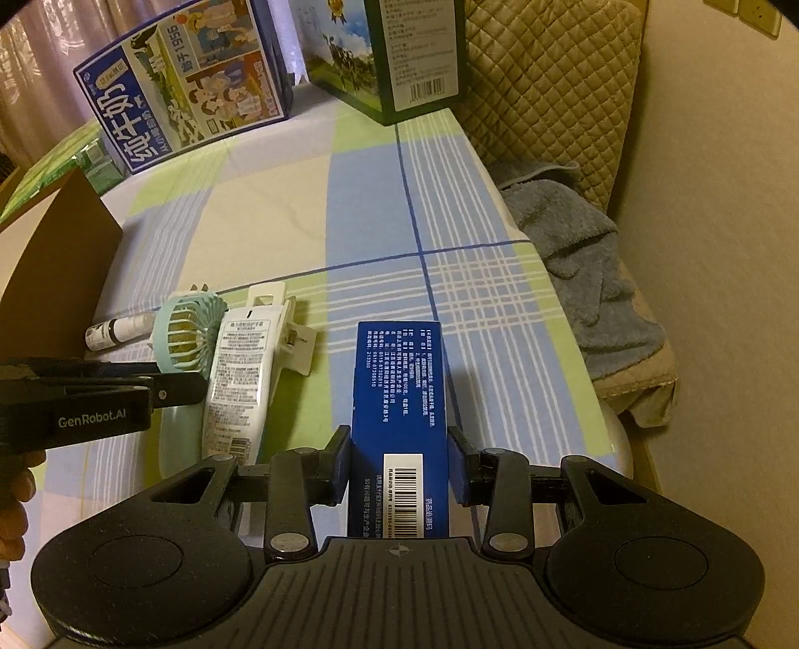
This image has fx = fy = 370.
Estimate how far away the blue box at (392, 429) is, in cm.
13.1
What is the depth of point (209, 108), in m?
0.40
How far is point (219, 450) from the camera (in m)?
0.19
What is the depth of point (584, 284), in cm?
58.0
